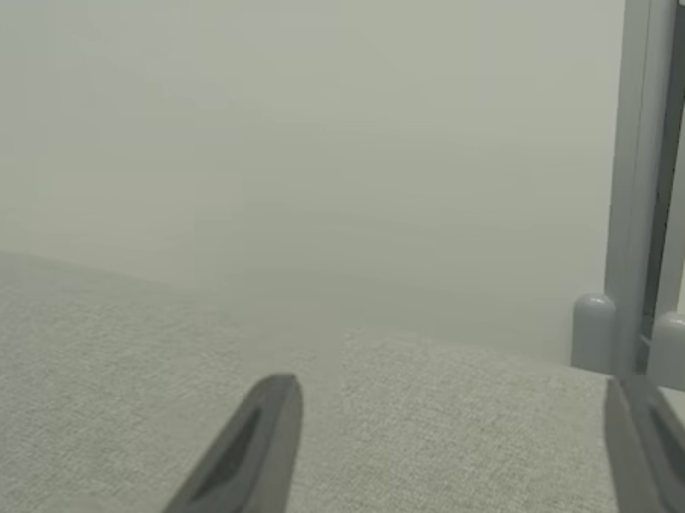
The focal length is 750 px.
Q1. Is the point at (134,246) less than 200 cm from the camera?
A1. yes

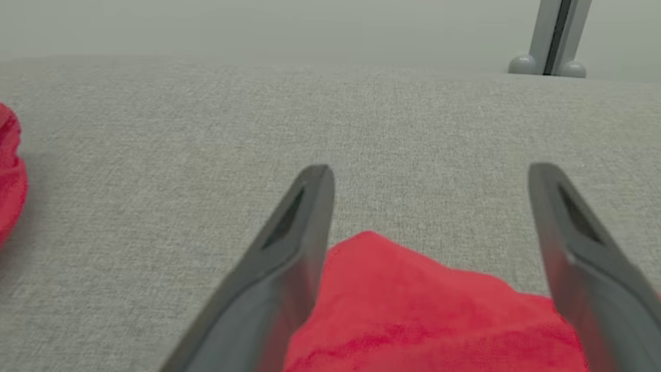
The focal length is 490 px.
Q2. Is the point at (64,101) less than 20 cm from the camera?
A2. no

